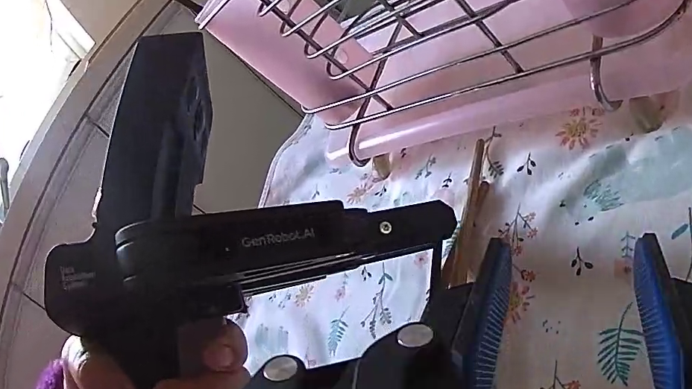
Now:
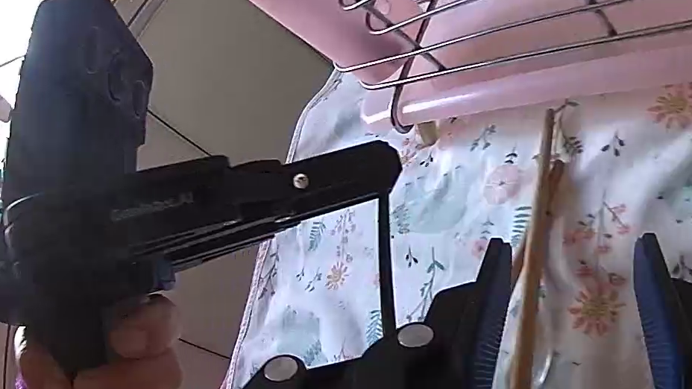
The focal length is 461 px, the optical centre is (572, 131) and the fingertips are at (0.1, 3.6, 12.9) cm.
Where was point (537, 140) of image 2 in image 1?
[467, 166]
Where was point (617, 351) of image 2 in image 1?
[528, 335]
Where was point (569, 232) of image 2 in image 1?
[491, 239]
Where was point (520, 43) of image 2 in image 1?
[450, 83]
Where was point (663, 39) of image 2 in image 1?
[563, 72]
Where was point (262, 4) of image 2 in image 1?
[242, 53]
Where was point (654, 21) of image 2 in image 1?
[550, 57]
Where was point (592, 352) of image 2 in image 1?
[509, 338]
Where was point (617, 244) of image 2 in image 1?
[526, 245]
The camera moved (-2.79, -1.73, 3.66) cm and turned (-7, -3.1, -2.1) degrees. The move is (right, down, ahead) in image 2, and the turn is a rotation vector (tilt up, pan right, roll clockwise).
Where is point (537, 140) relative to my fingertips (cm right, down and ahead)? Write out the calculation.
Same point in image 1: (467, 166)
Lens distortion: small
Corrected for the turn = (467, 166) rotated by (7, 3.1, 2.1) degrees = (493, 106)
Disparity in x = 493 - 537 = -44 px
Pixels from centre = 493 - 572 = -79 px
Depth = (focal length * move right - pixels from centre * move ahead) / disparity = (461 * (-2.79) - (-79) * 3.66) / (-44) = (-1286.19 - (-289.14)) / (-44) = -997.05 / (-44) = 22.7 cm
Right of the camera = (x - centre x) * depth / focal length = (537 - 572) * 22.7 / 461 = -1.7 cm
Down from the camera = (y - centre y) * depth / focal length = (140 - 131) * 22.7 / 461 = 0.4 cm
Offset = (right, down, depth) - fingertips = (-1.7, 0.4, 22.7) - (0.1, 3.6, 12.9) = (-1.8, -3.2, 9.8) cm
Would the fingertips close on that exact spot? no
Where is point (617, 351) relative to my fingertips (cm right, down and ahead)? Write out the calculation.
Same point in image 1: (528, 335)
Lens distortion: large, but it has little effect on this depth
Corrected for the turn = (528, 335) rotated by (7, 3.1, 2.1) degrees = (548, 269)
Disparity in y = 269 - 351 = -82 px
Pixels from centre = 269 - 131 = 138 px
Depth = (focal length * move down - pixels from centre * move ahead) / disparity = (461 * (-1.73) - 138 * 3.66) / (-82) = (-797.53 - 505.08) / (-82) = -1302.61 / (-82) = 15.9 cm
Right of the camera ≈ 1.7 cm
Down from the camera ≈ 8.3 cm
Offset = (right, down, depth) - fingertips = (1.7, 8.3, 15.9) - (0.1, 3.6, 12.9) = (1.6, 4.7, 3.0) cm
Would the fingertips close on that exact spot? no
